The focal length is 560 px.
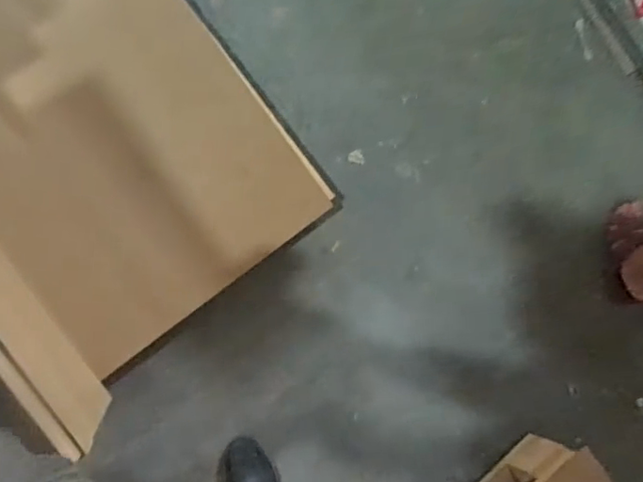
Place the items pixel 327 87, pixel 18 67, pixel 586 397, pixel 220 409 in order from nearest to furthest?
1. pixel 18 67
2. pixel 220 409
3. pixel 327 87
4. pixel 586 397

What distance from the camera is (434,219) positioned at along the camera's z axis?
1334mm

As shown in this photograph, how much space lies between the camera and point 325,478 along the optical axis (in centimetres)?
119.0

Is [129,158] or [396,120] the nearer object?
[129,158]

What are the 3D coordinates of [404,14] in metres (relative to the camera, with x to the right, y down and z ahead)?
(0.179, -0.513, 1.357)

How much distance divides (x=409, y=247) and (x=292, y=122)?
15.43 inches

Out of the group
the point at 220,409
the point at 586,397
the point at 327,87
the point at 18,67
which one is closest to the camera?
the point at 18,67

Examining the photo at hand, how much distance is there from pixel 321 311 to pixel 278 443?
302mm

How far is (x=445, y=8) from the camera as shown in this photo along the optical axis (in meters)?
1.376

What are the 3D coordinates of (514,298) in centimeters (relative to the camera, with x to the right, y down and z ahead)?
(44.6, 14.2, 138.4)

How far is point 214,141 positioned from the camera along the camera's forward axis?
103.1 cm

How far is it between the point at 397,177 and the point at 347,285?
27.1 centimetres

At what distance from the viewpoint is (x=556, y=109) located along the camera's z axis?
154.4 cm

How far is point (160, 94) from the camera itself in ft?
3.278

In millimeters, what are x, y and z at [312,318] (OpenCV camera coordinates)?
(-25, 174, 1230)

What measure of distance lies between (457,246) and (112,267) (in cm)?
78.8

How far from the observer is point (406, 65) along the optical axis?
1.326 metres

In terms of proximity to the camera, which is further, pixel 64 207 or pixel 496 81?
pixel 496 81

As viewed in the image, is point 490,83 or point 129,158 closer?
point 129,158

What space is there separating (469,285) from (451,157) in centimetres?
29.7

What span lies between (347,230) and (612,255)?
65.0cm

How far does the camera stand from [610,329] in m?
1.485

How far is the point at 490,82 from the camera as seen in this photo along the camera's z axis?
1346mm
